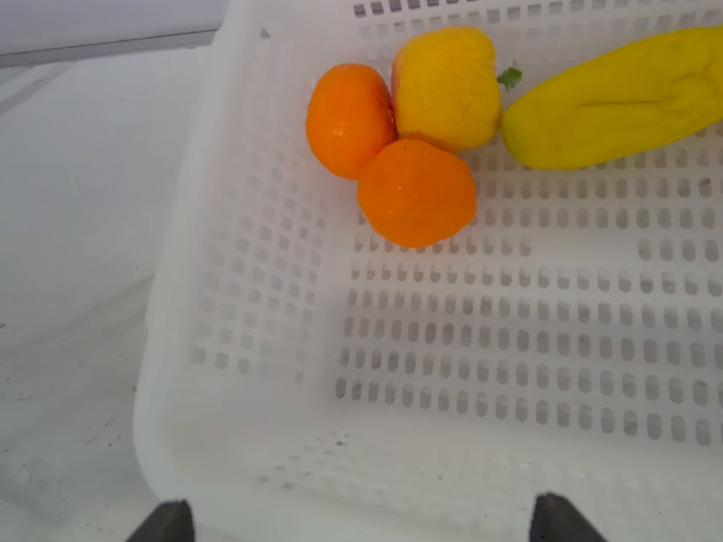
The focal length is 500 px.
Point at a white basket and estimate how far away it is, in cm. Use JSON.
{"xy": [183, 284], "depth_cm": 21.3}
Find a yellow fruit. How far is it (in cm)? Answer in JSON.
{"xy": [444, 86], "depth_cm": 24.9}
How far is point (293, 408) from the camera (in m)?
0.26
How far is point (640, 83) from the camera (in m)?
0.23
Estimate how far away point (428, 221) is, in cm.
25.2
